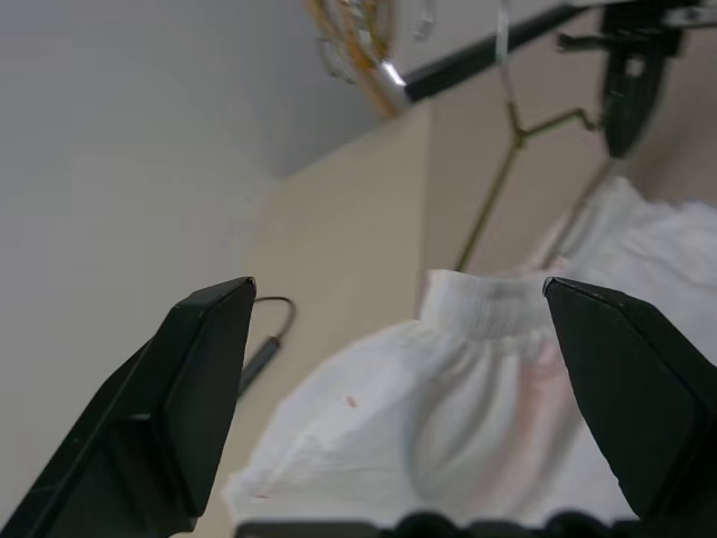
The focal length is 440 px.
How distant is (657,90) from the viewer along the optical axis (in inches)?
11.45

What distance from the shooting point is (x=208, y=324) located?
0.07 metres

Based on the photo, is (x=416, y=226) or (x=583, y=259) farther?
(x=416, y=226)

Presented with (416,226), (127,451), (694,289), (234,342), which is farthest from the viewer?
(416,226)

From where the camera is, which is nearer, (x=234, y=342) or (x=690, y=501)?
(x=690, y=501)

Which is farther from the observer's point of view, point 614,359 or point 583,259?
point 583,259

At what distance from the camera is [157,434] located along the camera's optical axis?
6.1 centimetres

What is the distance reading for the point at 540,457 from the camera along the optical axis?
0.29 meters

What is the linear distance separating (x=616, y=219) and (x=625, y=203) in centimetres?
1.9

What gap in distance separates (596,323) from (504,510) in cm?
25.1

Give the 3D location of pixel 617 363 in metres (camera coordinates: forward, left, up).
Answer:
(0.078, -0.046, -0.017)

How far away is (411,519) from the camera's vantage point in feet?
0.18

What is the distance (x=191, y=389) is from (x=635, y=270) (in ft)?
1.15

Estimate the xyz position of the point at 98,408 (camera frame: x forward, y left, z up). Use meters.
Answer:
(0.061, 0.036, -0.019)

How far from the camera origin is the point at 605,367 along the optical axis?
82mm

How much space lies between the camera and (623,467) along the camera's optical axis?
0.08 m

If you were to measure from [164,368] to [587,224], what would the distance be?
1.371 ft

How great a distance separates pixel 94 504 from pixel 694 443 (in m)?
0.08

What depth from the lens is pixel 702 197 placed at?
13.74 inches

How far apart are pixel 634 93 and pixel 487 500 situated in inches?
11.43

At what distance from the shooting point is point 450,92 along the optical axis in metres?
0.76

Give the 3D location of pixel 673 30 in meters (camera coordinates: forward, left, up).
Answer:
(0.272, -0.197, 0.149)

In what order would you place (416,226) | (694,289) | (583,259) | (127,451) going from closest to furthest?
(127,451)
(694,289)
(583,259)
(416,226)
